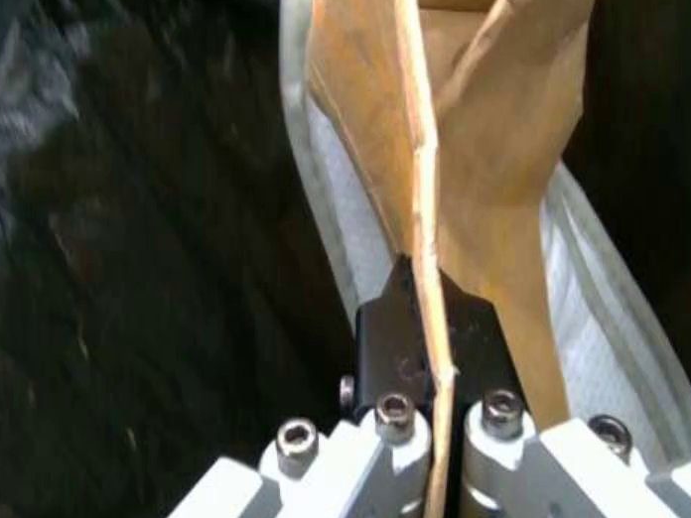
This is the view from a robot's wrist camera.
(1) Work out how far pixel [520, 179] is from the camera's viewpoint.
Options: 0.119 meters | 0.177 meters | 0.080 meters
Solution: 0.177 meters
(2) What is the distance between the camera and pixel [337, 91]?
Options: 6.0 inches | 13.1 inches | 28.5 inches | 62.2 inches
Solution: 6.0 inches
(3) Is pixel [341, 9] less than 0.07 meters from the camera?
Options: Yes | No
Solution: No
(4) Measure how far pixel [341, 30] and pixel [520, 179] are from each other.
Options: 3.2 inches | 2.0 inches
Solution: 3.2 inches
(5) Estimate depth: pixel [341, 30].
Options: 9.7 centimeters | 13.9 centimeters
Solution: 13.9 centimeters
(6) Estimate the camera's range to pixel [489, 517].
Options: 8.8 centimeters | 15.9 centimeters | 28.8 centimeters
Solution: 8.8 centimeters
